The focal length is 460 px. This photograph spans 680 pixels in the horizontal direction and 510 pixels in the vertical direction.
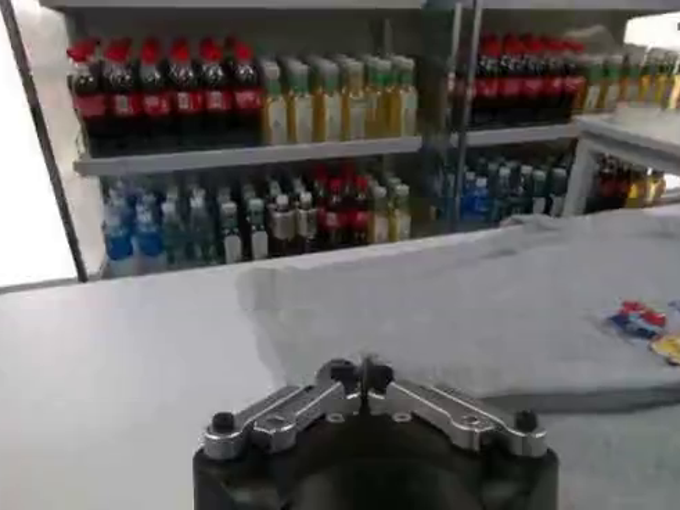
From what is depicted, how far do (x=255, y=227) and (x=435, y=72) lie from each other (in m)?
0.627

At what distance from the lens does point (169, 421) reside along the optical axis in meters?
0.290

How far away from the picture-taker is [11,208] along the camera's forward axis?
5.330 ft

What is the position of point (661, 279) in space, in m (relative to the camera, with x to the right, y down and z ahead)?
(0.317, 0.024, 0.453)

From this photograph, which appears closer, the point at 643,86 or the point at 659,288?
the point at 659,288

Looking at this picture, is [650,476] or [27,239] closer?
[650,476]

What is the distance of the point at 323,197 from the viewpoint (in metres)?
1.295

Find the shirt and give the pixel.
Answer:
(511,305)

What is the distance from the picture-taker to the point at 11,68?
1.455m

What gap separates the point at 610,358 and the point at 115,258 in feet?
3.766

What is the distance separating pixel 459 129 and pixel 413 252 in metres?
0.792

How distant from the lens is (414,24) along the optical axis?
4.717 ft

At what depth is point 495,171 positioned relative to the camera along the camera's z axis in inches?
57.08

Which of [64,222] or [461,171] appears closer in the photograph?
[64,222]

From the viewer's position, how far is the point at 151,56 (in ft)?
3.582

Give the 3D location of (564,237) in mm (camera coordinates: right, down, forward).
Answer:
(261, -20, 535)

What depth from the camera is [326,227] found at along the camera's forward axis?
131.4cm

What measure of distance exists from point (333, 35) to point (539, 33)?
74.7 cm
